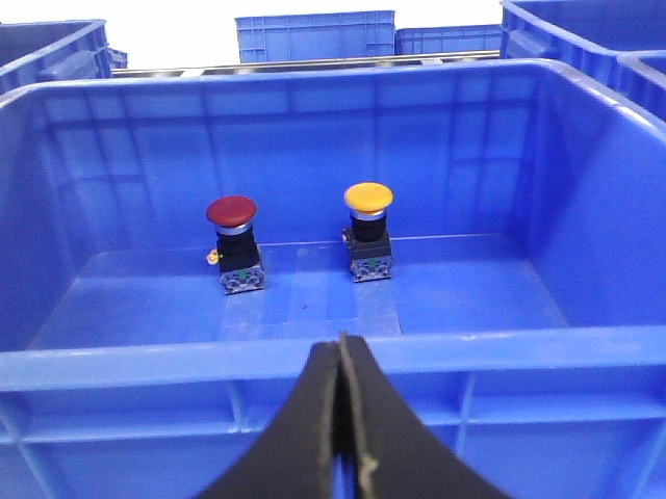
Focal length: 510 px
**Question:** What's the camera depth reading for the red button at pixel x=230, y=211? Report lengths in cm. A rough figure will do. Use a full sentence.
**Answer:** The distance between the lens and the red button at pixel x=230, y=211 is 38 cm.

**Question:** What is the distance between the camera and the yellow button at pixel x=368, y=197? Report lengths in cm. A rough figure will do. Use a full sentence.
**Answer:** Seen from the camera, the yellow button at pixel x=368, y=197 lies at a depth of 39 cm.

**Question:** ok so the point at x=602, y=129 and the box floor at pixel x=311, y=301, which one is further away from the camera in this shot
Use a full sentence.
**Answer:** Ranking the point at x=602, y=129 and the box floor at pixel x=311, y=301 by depth, the farther comes out as the box floor at pixel x=311, y=301.

**Question:** what is distance of the point at x=436, y=228 to the camera
Report lengths in cm. A rough figure will do. Use a full sentence.
**Answer:** The distance between the lens and the point at x=436, y=228 is 46 cm.

**Question:** Is the point at x=198, y=256 less than 69 cm away from where the picture was taken? (yes/no)
**Answer:** yes

**Question:** Distance of the point at x=475, y=107 from the lens? Report lengths in cm. A rough figure will do. Use a full sentence.
**Answer:** Looking through the camera, the point at x=475, y=107 is about 40 cm away.

**Question:** How far away does the point at x=172, y=136 sit from the point where this was shot? Report lengths in cm. A rough figure will do. Use a full sentence.
**Answer:** The point at x=172, y=136 lies at roughly 41 cm from the camera.

